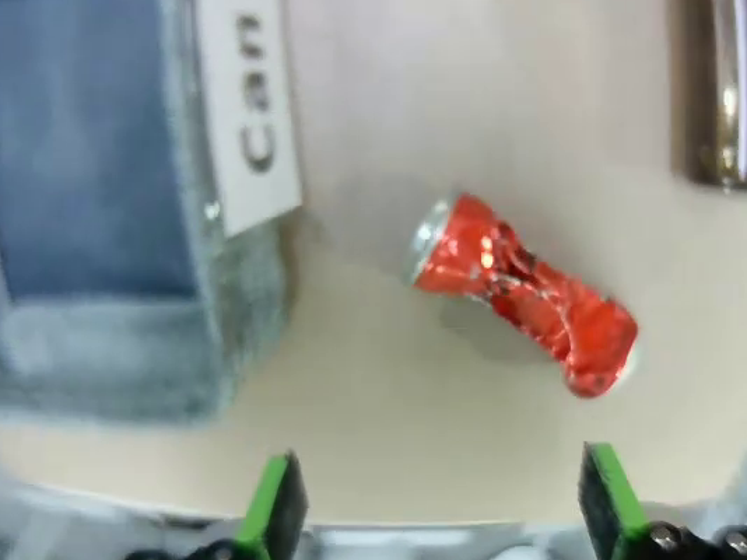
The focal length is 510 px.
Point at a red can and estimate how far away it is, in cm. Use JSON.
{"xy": [525, 294], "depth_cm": 22.6}
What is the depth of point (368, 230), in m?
0.257
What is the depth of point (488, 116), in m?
0.239
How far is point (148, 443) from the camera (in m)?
0.298
